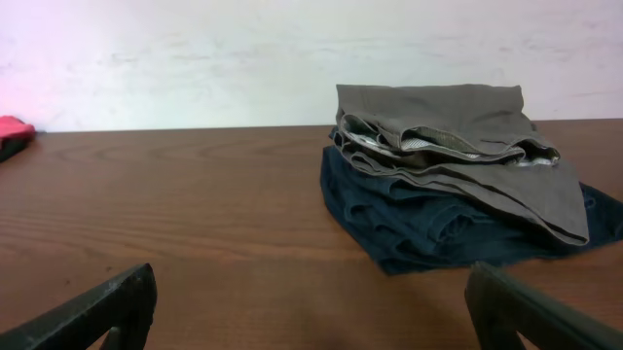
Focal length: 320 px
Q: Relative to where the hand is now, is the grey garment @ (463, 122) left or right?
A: The side of the gripper that the grey garment @ (463, 122) is on is the right.
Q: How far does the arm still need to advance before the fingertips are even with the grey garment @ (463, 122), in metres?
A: Looking down the gripper's axis, the fingertips are behind the grey garment @ (463, 122) by 0.319 m.
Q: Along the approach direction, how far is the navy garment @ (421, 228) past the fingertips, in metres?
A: Along the gripper's pointing direction, the navy garment @ (421, 228) lies ahead of the fingertips by 0.175 m.
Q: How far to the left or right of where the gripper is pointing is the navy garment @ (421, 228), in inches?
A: Laterally, the navy garment @ (421, 228) lies away from the gripper tips by 4.1 in to the right.
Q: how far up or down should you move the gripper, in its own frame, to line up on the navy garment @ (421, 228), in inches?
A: The up/down move of the end effector in its own frame that lines it up with the navy garment @ (421, 228) is 3.9 in down.
